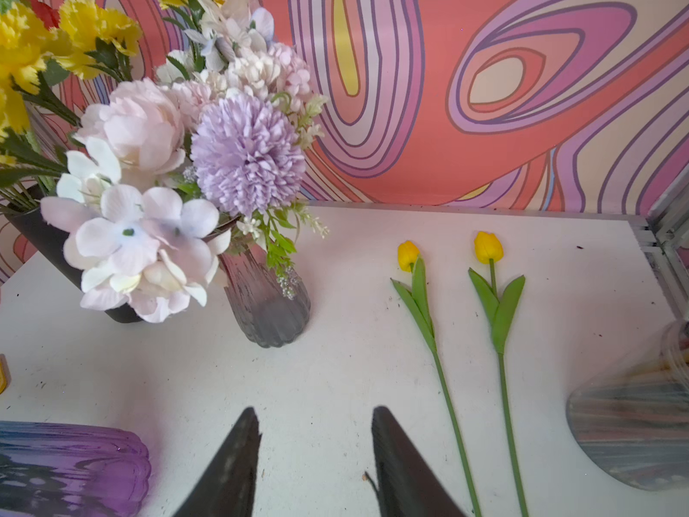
Reading the camera's view from left to right, is the gripper reached before the yellow tulip near x=487, y=243? -> Yes
Would at least one of these be false in the camera view: 'the yellow tulip near x=487, y=243 is left of the gripper', 'the gripper is right of the yellow tulip near x=487, y=243'? -> Yes
Which way should a virtual pan shift the view, right or left, so that the green stem near x=501, y=359 drifts toward the edge? -> Left
